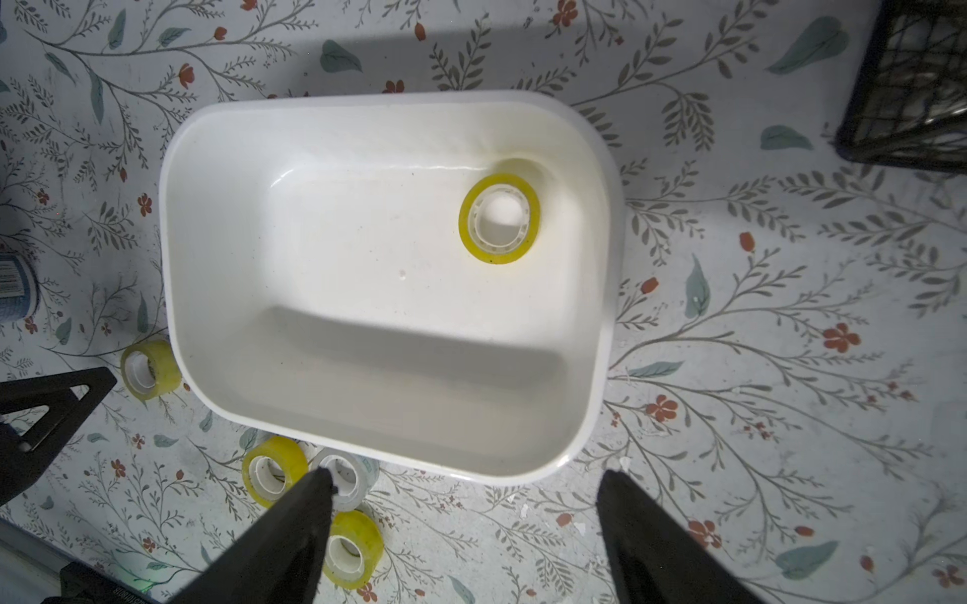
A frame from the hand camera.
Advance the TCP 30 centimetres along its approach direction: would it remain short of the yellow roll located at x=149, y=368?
no
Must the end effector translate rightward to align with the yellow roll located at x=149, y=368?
no
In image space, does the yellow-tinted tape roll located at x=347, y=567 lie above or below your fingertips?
In the frame, the yellow-tinted tape roll located at x=347, y=567 is below the fingertips.
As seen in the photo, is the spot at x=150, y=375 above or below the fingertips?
The spot at x=150, y=375 appears above the fingertips in the photo.
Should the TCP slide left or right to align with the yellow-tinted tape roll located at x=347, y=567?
Left, as far as I can tell.
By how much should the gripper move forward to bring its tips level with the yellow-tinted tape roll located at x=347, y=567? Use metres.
About 0.083 metres, forward only.
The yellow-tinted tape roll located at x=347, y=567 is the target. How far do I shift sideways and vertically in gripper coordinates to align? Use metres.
You'd move 0.095 metres to the left and 0.202 metres down.
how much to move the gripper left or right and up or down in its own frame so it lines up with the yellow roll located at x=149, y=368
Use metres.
To center the yellow roll located at x=149, y=368 on the tool axis, the gripper moves 0.287 metres to the left and 0.100 metres down.
